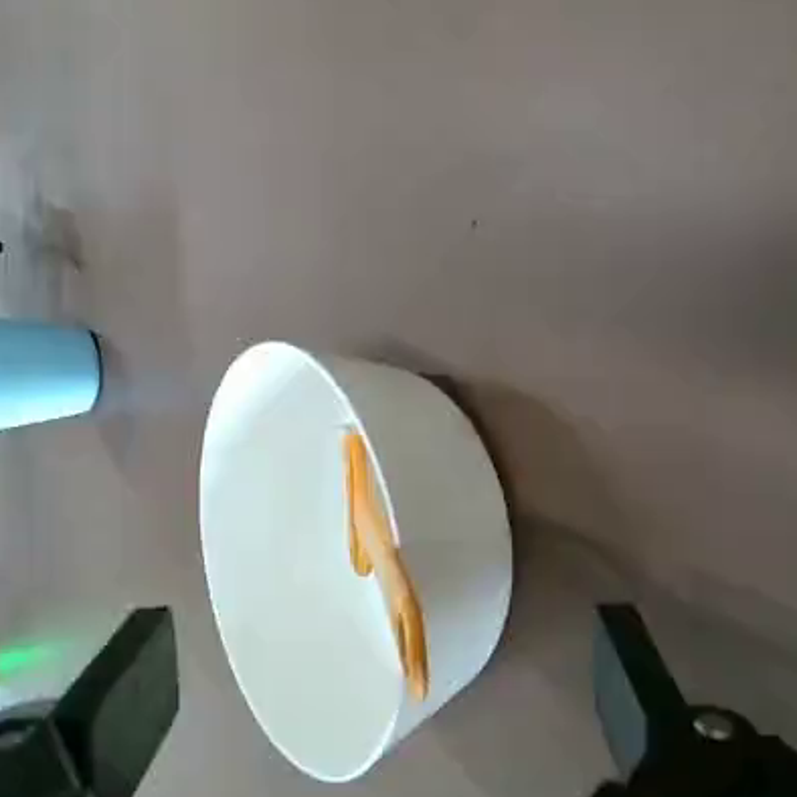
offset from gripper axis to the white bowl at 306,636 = 32 millimetres to the left, 50 millimetres down
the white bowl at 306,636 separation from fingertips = 107 millimetres
